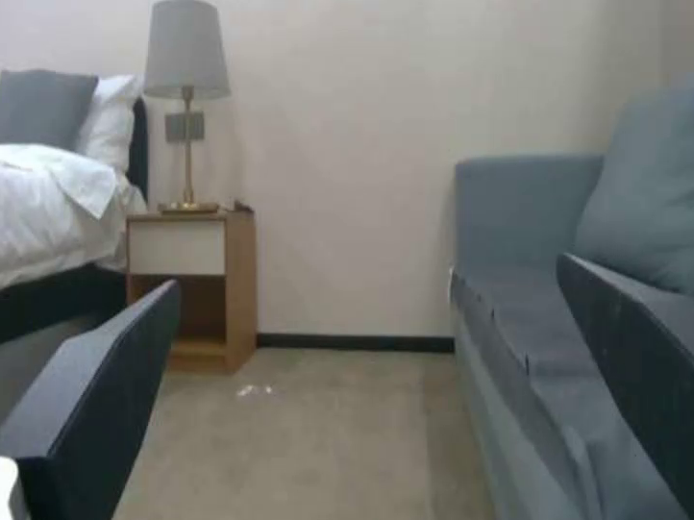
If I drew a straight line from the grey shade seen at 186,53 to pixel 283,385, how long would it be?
~94 centimeters

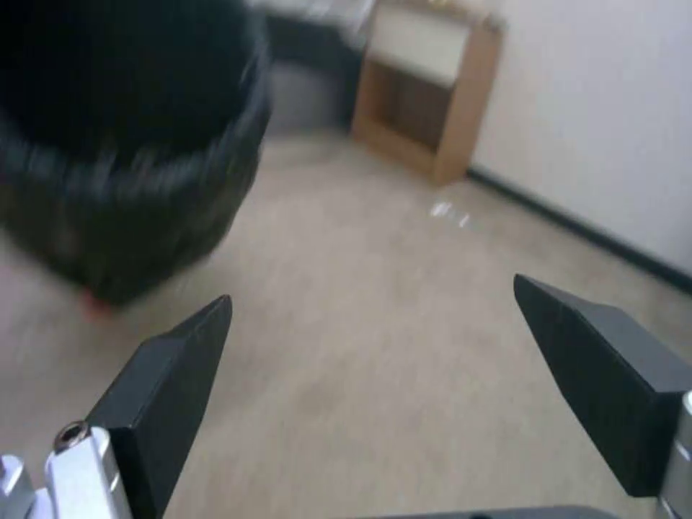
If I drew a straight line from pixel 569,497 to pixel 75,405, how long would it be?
~59 centimeters

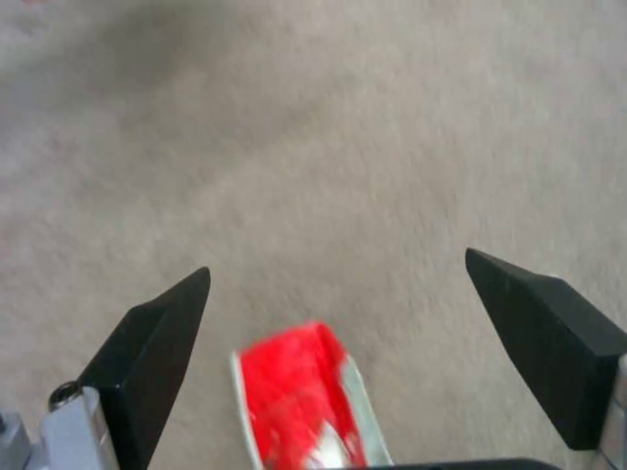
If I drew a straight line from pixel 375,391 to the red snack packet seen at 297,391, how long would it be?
~8 centimeters

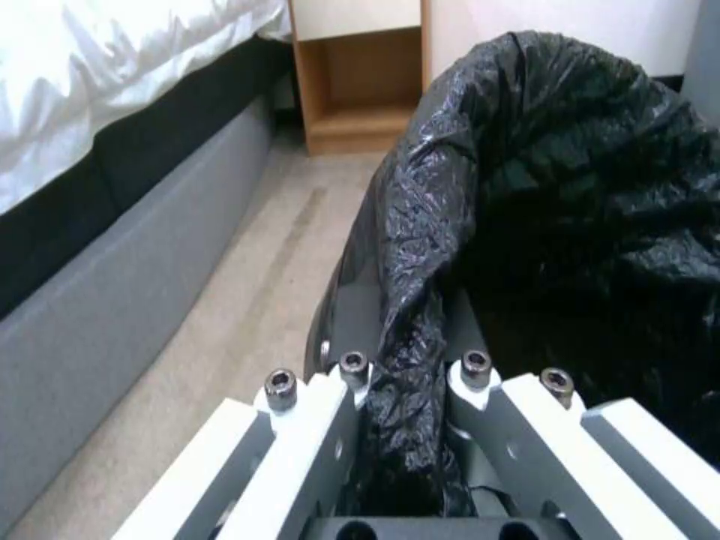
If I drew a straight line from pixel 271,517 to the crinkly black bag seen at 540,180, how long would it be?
~16 centimeters

